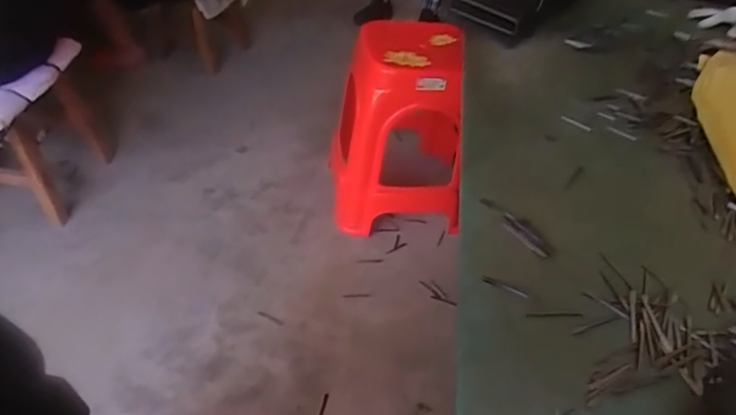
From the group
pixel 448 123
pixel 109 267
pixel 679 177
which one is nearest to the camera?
pixel 679 177

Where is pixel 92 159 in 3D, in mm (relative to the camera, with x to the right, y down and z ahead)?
(-849, -146, 1678)

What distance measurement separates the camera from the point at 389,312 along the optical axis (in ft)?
4.190

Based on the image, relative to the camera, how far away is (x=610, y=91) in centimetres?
91.4

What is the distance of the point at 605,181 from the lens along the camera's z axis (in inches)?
29.86

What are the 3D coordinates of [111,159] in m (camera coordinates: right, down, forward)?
(-0.805, -0.151, 1.707)

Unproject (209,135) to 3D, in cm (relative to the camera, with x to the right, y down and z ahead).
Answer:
(-55.7, -25.3, 191.0)

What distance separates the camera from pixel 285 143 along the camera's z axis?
1887mm

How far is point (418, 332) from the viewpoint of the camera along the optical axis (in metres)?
1.231

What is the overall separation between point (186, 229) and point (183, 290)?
0.227 m

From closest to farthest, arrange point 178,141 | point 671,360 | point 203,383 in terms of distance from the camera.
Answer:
point 671,360
point 203,383
point 178,141

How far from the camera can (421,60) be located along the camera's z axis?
1230 mm

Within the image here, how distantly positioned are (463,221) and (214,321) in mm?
796

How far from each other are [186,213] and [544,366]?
1271 millimetres

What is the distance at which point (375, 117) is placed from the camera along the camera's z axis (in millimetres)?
1348

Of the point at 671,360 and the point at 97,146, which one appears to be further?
the point at 97,146

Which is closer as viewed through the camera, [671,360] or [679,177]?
[671,360]

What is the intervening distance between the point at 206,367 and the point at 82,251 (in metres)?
0.553

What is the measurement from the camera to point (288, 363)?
3.810 ft

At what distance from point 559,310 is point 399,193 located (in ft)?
2.756

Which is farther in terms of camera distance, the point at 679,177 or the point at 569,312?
the point at 679,177

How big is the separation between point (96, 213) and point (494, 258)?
1.294 meters

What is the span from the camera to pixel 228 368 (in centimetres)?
115.2
